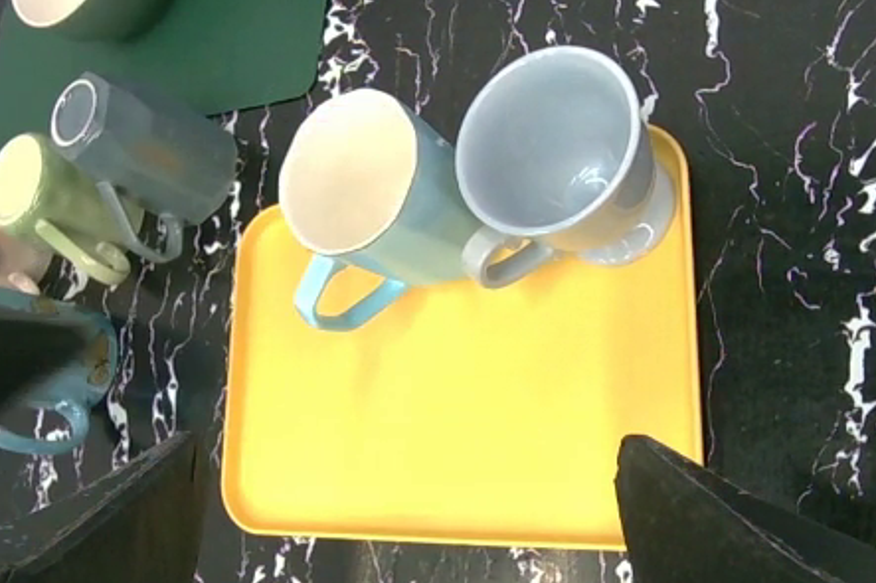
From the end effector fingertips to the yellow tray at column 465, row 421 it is 11.5 in.
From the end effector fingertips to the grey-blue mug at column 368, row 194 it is 9.2 in.
